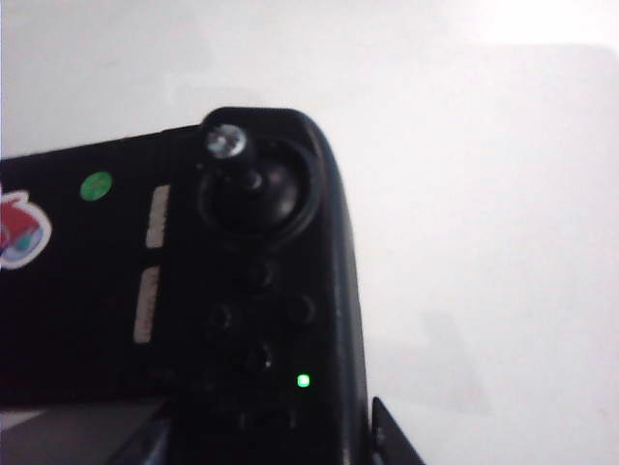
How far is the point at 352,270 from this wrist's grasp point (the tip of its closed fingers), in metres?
0.03

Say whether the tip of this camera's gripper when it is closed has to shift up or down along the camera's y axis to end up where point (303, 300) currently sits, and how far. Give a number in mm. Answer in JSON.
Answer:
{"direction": "up", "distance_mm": 23}

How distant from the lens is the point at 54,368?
108 mm

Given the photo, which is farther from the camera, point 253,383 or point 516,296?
point 516,296

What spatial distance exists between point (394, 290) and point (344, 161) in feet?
0.16

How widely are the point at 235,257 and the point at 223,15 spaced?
0.14 meters

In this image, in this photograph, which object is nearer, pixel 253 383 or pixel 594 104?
pixel 253 383

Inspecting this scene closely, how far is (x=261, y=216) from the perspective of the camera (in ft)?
0.33

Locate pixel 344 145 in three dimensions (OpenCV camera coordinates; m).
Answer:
(0.010, -0.030, 0.154)

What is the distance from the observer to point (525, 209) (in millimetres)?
131

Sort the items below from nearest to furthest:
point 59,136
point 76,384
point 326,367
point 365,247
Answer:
point 326,367, point 76,384, point 365,247, point 59,136

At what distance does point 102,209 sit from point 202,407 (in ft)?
0.22

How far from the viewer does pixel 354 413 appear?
0.269 ft

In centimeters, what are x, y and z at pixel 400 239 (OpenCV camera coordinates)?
(2.6, 0.3, 13.5)

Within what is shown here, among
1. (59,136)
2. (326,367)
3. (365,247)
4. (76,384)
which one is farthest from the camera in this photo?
(59,136)

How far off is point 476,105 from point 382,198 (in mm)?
46

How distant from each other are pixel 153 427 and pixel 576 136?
14.1 centimetres

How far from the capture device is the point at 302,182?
0.10 metres

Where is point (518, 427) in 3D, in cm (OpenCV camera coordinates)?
(5.0, 4.8, 10.9)

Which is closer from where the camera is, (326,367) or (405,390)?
(326,367)

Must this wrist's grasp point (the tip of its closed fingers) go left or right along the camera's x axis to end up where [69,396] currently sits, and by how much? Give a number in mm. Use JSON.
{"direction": "left", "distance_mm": 49}

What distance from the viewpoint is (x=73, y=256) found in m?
0.12

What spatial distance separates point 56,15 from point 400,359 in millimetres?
231

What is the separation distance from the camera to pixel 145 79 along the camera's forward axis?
18.7cm

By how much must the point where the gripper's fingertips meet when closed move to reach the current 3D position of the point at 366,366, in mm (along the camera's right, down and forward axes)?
(23, 0, 26)

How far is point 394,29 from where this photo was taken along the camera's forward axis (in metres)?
0.17

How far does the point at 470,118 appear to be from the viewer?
14.8 centimetres
